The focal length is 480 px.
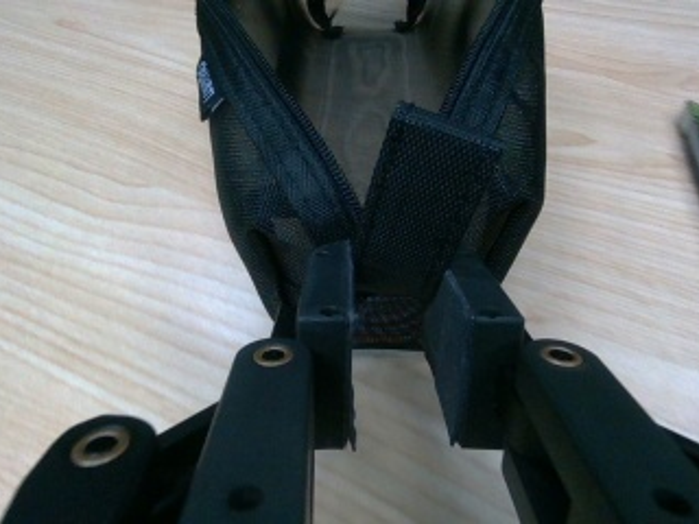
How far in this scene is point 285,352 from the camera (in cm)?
7.2

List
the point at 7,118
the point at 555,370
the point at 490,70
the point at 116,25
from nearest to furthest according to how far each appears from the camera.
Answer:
the point at 555,370 → the point at 490,70 → the point at 7,118 → the point at 116,25

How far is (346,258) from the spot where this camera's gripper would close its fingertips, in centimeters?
2.7

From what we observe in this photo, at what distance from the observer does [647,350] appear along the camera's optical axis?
0.14 m

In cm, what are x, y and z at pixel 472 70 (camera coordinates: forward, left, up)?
(9.4, -2.4, 3.8)

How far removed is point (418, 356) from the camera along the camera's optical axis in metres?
0.14

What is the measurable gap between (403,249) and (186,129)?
0.16m

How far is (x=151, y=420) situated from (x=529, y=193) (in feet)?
0.38

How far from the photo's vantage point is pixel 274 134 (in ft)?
0.30

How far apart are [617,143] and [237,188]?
0.565ft

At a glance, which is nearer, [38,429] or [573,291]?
[38,429]

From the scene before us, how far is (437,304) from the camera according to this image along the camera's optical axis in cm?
9.2

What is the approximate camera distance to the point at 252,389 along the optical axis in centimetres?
6.3

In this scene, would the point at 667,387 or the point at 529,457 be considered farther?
the point at 667,387

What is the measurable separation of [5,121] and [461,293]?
0.807ft

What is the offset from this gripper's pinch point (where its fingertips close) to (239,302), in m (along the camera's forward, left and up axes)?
(0.045, 0.044, -0.007)

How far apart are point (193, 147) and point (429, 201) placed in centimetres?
15.4

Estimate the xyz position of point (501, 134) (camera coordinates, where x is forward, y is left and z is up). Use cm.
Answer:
(9.3, -3.0, 2.5)

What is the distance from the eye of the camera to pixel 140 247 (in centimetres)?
17.3

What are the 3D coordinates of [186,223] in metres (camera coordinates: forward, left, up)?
(0.179, 0.062, 0.014)

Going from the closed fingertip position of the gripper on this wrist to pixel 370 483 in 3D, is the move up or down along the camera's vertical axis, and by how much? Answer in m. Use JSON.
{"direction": "down", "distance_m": 0.051}

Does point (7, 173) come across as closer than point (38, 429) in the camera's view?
No

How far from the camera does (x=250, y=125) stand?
0.303 ft

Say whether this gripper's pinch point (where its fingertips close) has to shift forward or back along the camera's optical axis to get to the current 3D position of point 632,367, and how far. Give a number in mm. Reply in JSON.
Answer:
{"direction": "forward", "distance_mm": 26}

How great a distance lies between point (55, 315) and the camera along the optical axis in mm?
157

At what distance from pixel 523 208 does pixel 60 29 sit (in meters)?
0.30

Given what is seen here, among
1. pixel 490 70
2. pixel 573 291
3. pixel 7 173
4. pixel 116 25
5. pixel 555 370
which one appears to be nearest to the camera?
pixel 555 370
